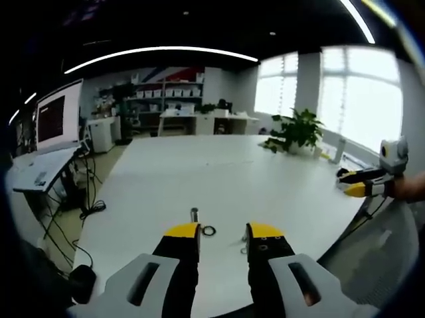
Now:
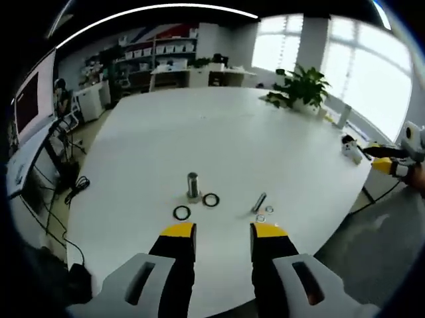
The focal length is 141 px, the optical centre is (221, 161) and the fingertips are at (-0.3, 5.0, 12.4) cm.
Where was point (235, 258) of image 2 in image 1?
[231, 279]
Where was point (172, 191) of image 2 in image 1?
[177, 221]
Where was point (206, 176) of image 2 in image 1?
[207, 211]
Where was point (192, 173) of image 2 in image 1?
[194, 208]
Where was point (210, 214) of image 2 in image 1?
[208, 242]
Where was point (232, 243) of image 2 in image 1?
[227, 267]
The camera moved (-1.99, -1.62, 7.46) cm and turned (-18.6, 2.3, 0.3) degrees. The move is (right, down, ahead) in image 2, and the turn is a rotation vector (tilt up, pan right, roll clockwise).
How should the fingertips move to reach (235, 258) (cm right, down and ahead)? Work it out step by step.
Same point in image 1: (231, 279)
Lens distortion: too large to triangulate
Estimated depth ≈ 19.5 cm
Right of the camera ≈ 2.4 cm
Down from the camera ≈ 16.4 cm
From the fingertips = (right, down, depth) − fingertips = (2.4, 16.4, 19.5) − (-0.3, 5.0, 12.4) = (2.7, 11.4, 7.1) cm
Would the fingertips close on that exact spot? no
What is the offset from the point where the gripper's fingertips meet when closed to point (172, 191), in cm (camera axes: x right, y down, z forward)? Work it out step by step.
Same point in image 1: (177, 221)
Lens distortion: too large to triangulate
Estimated depth ≈ 28.7 cm
Right of the camera ≈ -10.6 cm
Down from the camera ≈ 6.5 cm
From the fingertips = (right, down, depth) − fingertips = (-10.6, 6.5, 28.7) − (-0.3, 5.0, 12.4) = (-10.3, 1.5, 16.3) cm
Would the fingertips close on that exact spot? no
